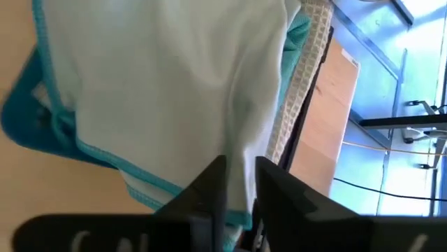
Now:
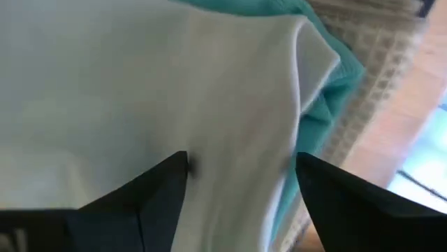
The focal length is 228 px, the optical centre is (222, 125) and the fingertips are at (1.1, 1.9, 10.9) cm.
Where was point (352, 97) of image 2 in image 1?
[305, 41]
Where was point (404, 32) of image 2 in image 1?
[325, 6]
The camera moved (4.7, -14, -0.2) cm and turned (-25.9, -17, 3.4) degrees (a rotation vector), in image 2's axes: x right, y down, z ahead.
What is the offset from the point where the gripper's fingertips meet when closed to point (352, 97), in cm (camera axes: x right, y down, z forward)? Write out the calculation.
Match in image 1: (305, 41)
Lens distortion: small
With the camera's turn undone = (305, 41) rotated by (25.9, 17, -3.4) degrees = (441, -169)
Shift in y = -169 − 97 = -266 px
Pixels from centre = -169 − 125 = -294 px
Depth = (focal length × move down − pixels from centre × move ahead) ÷ shift = (228 × (-14) − (-294) × (-0.2)) ÷ (-266) = (-3192 − 58.8) ÷ (-266) = -3250.8 ÷ (-266) = 12.2 cm
Right of the camera = (x − centre x) × depth ÷ focal length = (352 − 222) × 12.2 ÷ 228 = 7.0 cm
Down from the camera = (y − centre y) × depth ÷ focal length = (97 − 125) × 12.2 ÷ 228 = -1.5 cm
From the fingertips = (right, down, depth) − fingertips = (7.0, -1.5, 12.2) − (1.1, 1.9, 10.9) = (5.9, -3.4, 1.3) cm
Between the fingers? no
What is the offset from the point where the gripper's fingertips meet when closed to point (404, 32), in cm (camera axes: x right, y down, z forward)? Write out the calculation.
Match in image 1: (325, 6)
Lens distortion: small
With the camera's turn undone = (325, 6) rotated by (25.9, 17, -3.4) degrees = (510, -284)
Shift in y = -284 − 32 = -316 px
Pixels from centre = -284 − 125 = -409 px
Depth = (focal length × move down − pixels from centre × move ahead) ÷ shift = (228 × (-14) − (-409) × (-0.2)) ÷ (-316) = (-3192 − 81.8) ÷ (-316) = -3273.8 ÷ (-316) = 10.4 cm
Right of the camera = (x − centre x) × depth ÷ focal length = (404 − 222) × 10.4 ÷ 228 = 8.3 cm
Down from the camera = (y − centre y) × depth ÷ focal length = (32 − 125) × 10.4 ÷ 228 = -4.2 cm
From the fingertips = (right, down, depth) − fingertips = (8.3, -4.2, 10.4) − (1.1, 1.9, 10.9) = (7.2, -6.1, -0.5) cm
Between the fingers? no
